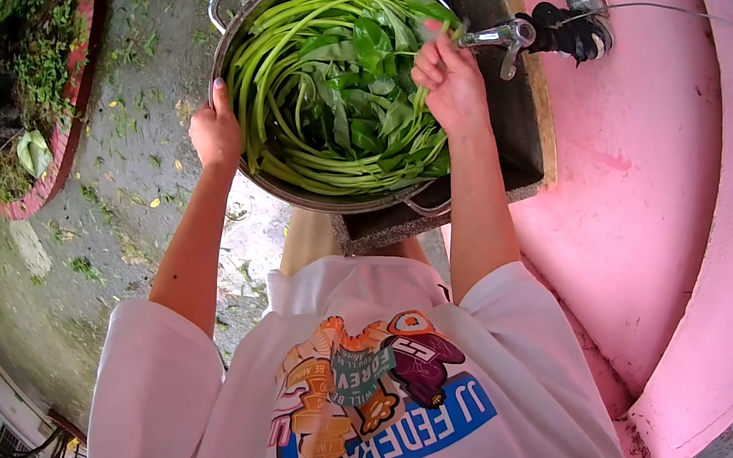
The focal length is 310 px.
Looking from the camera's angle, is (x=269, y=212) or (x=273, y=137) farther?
(x=269, y=212)

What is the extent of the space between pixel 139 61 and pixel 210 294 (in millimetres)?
1432

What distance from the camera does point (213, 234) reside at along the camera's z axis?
11.79 inches

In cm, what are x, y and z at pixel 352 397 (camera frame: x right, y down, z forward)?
(-1.1, 13.7, 22.1)

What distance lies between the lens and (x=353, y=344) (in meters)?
0.29

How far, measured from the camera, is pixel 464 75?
0.29 meters

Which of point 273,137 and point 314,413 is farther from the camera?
point 273,137

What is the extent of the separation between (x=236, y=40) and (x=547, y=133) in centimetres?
54.2

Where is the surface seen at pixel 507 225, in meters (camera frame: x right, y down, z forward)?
(0.151, -0.006, 0.305)

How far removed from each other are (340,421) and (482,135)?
12.24 inches

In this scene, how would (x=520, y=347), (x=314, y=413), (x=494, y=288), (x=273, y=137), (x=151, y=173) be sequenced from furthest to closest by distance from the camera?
(x=151, y=173)
(x=273, y=137)
(x=494, y=288)
(x=520, y=347)
(x=314, y=413)

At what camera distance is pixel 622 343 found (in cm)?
37.7

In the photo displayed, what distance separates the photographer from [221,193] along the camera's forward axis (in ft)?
1.03

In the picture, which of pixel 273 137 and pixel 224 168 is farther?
pixel 273 137

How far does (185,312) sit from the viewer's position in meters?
0.24

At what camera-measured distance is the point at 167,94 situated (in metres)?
1.06

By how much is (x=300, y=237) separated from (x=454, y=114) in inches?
18.07

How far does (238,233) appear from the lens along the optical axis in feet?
4.51

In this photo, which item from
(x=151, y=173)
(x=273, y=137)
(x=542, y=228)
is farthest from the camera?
(x=151, y=173)

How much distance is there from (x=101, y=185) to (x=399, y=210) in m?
1.70

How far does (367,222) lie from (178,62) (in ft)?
3.80

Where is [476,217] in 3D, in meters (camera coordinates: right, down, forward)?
(0.118, -0.014, 0.313)

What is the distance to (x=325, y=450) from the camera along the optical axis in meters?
0.17
